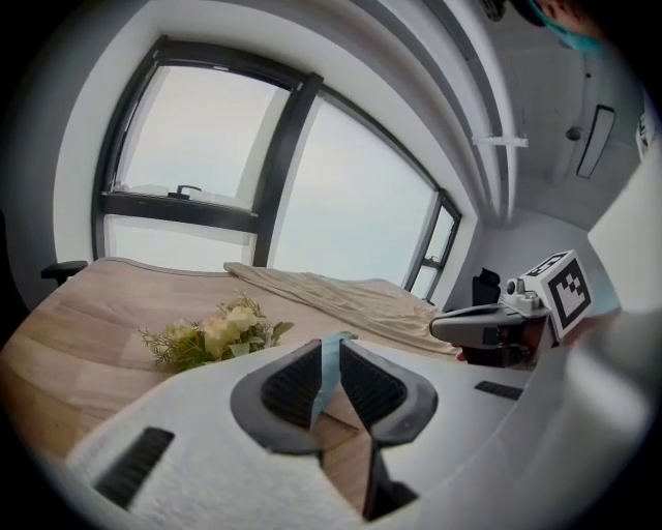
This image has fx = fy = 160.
**Determine whether the spot at pixel column 400, row 323 is positioned at a distance of less than 30 cm from the camera.**
nope

**How much distance separates the camera from the spot at pixel column 236, row 215? (Unit: centimetres)**
68.3 cm

**Work out how far the spot at pixel column 391, row 257 is from the camera's viewpoint. (Unit: centimetres)**
152.3 cm

**What's the depth to the spot at pixel column 337, row 186? (Unit: centimetres)**
96.5 cm

**How distant is the spot at pixel column 337, row 186 from the spot at pixel column 473, row 269? (Unit: centimetres)**
356.8 cm

**Which one's nearer, the spot at pixel column 473, row 269 or the spot at pixel column 451, row 165?**
the spot at pixel column 451, row 165

**What's the depth of the spot at pixel column 414, row 152 in this frame? (Unit: centimetres)**
107.8 cm

**How far are the spot at pixel column 236, row 215 and the spot at pixel column 391, row 257 from each other? (Unit: centimetres)**
138.2 cm

